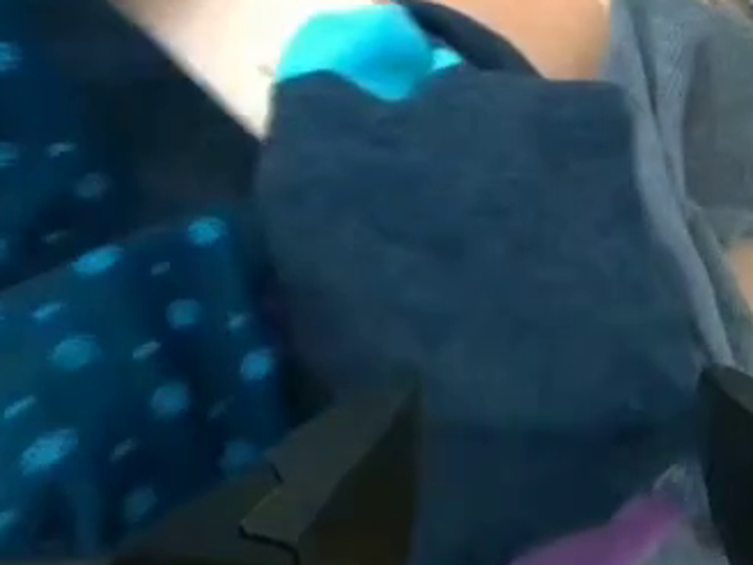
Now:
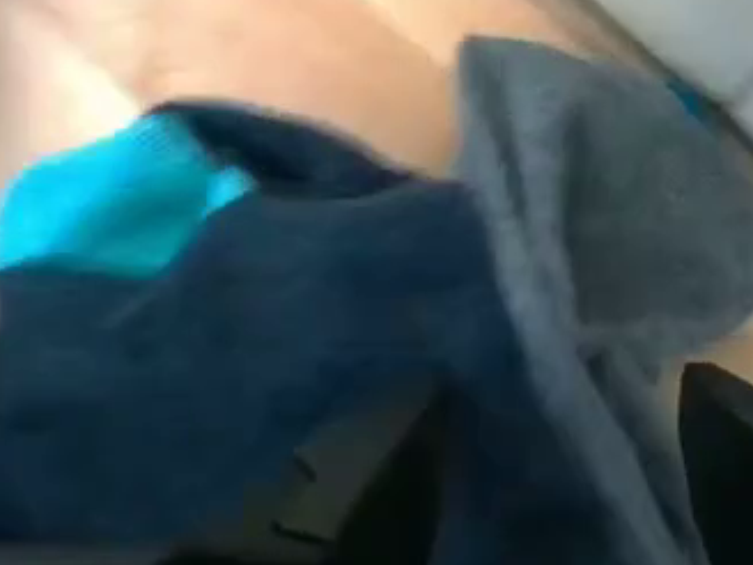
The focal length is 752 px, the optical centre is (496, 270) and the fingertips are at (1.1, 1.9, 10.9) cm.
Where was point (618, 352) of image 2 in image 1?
[704, 223]
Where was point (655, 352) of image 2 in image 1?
[729, 230]
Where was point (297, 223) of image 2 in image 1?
[501, 85]
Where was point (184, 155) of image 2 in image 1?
[415, 29]
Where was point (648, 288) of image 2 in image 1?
[730, 184]
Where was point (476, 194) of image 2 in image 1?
[624, 89]
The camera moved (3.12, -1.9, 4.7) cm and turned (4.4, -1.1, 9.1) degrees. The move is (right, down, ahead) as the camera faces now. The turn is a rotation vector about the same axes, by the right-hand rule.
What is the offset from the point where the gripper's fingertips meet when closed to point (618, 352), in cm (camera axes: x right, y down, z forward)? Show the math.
Same point in image 1: (704, 223)
Lens distortion: small
Corrected for the turn = (704, 223) rotated by (-4.4, 1.1, -9.1) degrees = (713, 247)
Shift in y = 247 - 352 = -105 px
Pixels from centre = 247 - 270 = -23 px
Depth = (focal length * move down - pixels from centre * move ahead) / shift = (752 * (-1.9) - (-23) * 4.7) / (-105) = (-1428.8 - (-108.1)) / (-105) = -1320.7 / (-105) = 12.6 cm
Right of the camera = (x - centre x) * depth / focal length = (618 - 496) * 12.6 / 752 = 2.0 cm
Down from the camera = (y - centre y) * depth / focal length = (352 - 270) * 12.6 / 752 = 1.4 cm
From the fingertips = (right, down, depth) - fingertips = (2.0, 1.4, 12.6) - (1.1, 1.9, 10.9) = (0.9, -0.5, 1.7) cm
Between the fingers? no
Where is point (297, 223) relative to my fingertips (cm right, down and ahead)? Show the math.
Same point in image 1: (501, 85)
Lens distortion: small
Corrected for the turn = (501, 85) rotated by (-4.4, 1.1, -9.1) degrees = (491, 145)
Shift in x = 491 - 297 = 194 px
Pixels from centre = 491 - 496 = -5 px
Depth = (focal length * move right - pixels from centre * move ahead) / shift = (752 * 3.12 - (-5) * 4.7) / 194 = (2346.24 - (-23.5)) / 194 = 2369.74 / 194 = 12.2 cm
Right of the camera = (x - centre x) * depth / focal length = (297 - 496) * 12.2 / 752 = -3.2 cm
Down from the camera = (y - centre y) * depth / focal length = (223 - 270) * 12.2 / 752 = -0.8 cm
From the fingertips = (right, down, depth) - fingertips = (-3.2, -0.8, 12.2) - (1.1, 1.9, 10.9) = (-4.3, -2.7, 1.3) cm
Between the fingers? no
